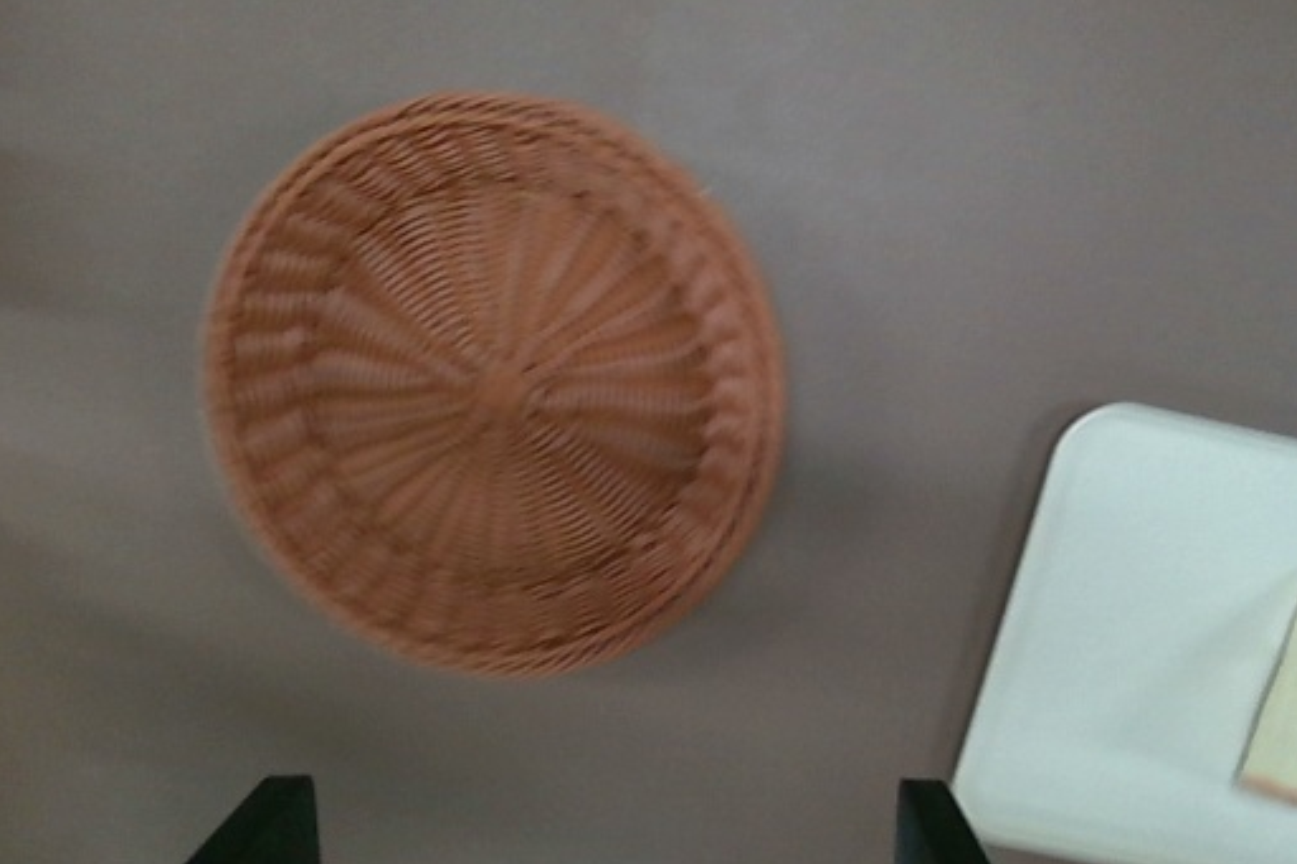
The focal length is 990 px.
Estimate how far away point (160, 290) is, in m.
0.538
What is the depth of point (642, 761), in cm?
59.0
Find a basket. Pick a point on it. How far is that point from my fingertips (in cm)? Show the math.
Where the fingertips would meet: pixel (615, 791), depth: about 16.3 cm
Basket: pixel (492, 361), depth: about 52.4 cm
Forward = object depth - fingertip depth = 52.4 - 16.3 = 36.1 cm
Right of the fingertips: about -9.2 cm
Down from the fingertips: about -11.4 cm
Total distance = sqrt(forward^2 + right^2 + down^2) = sqrt(36.1^2 + (-9.2)^2 + (-11.4)^2) = 39.0 cm
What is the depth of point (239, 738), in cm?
59.9
